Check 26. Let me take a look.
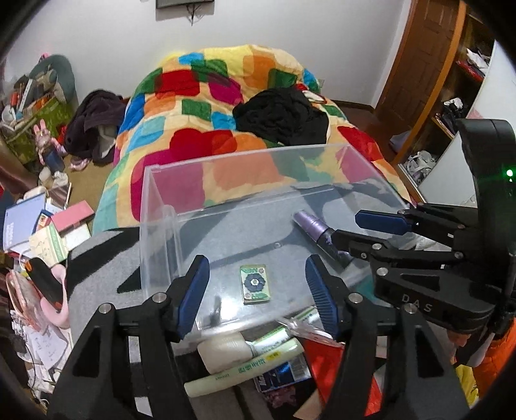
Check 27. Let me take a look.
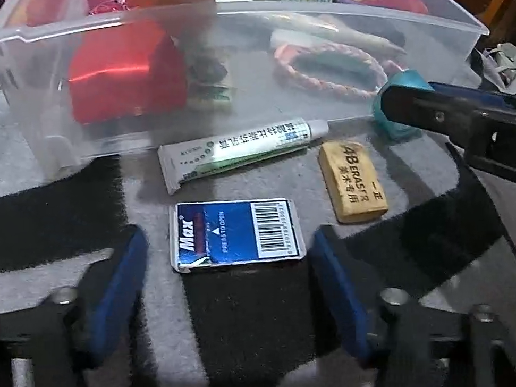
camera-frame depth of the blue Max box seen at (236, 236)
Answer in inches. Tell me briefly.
Estimated at 4.8 in.
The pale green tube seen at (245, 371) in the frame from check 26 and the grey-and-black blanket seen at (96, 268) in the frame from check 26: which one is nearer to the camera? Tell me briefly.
Should be the pale green tube.
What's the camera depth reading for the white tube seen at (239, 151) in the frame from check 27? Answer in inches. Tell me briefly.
Approximately 5.7 in.
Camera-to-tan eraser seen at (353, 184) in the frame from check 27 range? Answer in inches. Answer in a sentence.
The tan eraser seen at (353, 184) in the frame from check 27 sits about 5.5 in away.
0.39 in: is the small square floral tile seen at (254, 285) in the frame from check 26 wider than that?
Yes.
